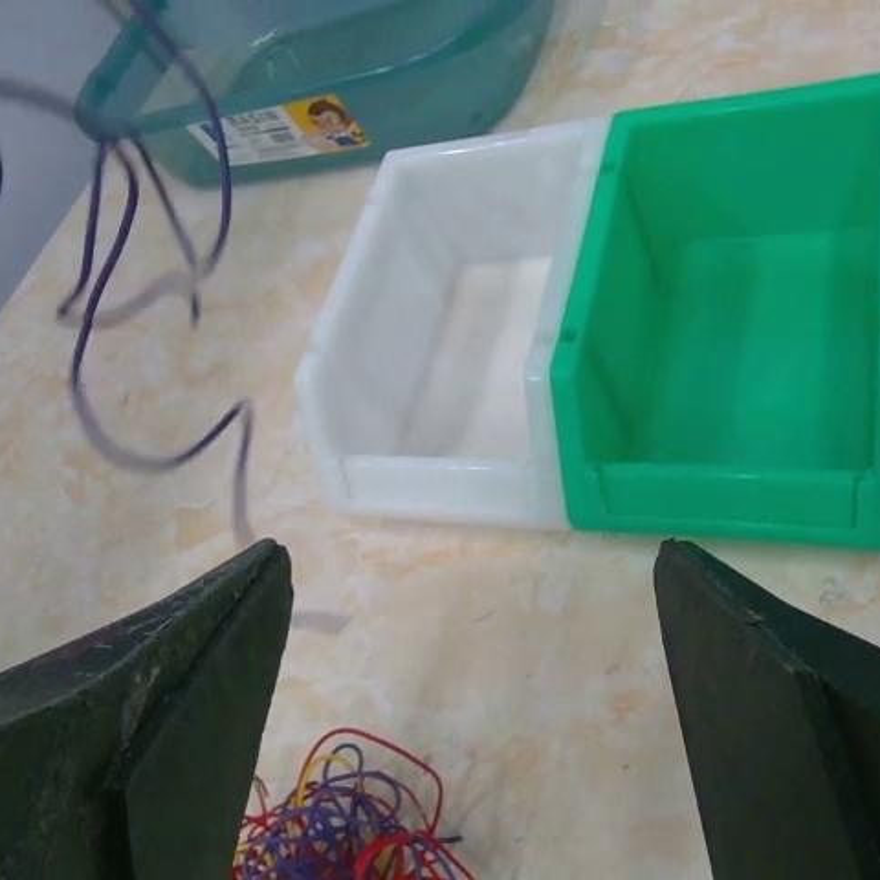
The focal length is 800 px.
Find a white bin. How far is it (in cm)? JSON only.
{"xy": [453, 486], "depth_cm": 33.6}
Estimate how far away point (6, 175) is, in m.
0.689
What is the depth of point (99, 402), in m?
0.531
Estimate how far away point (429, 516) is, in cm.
34.9
